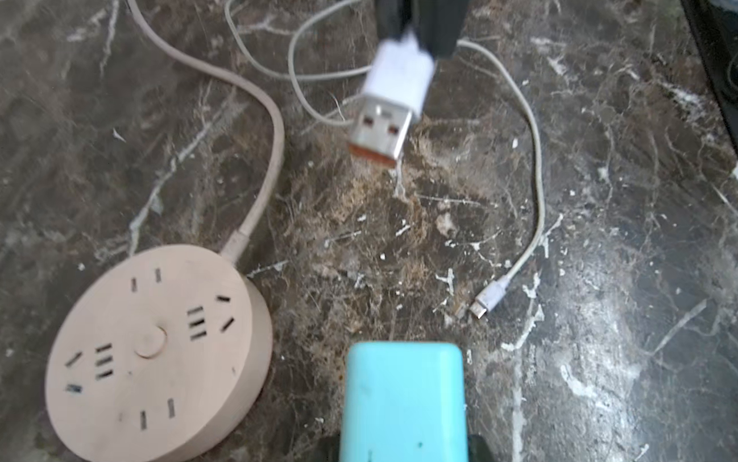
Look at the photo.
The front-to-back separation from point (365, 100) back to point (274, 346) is 13.0 cm.
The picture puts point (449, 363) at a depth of 8.0 cm.
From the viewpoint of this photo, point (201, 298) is 20.5 cm away.
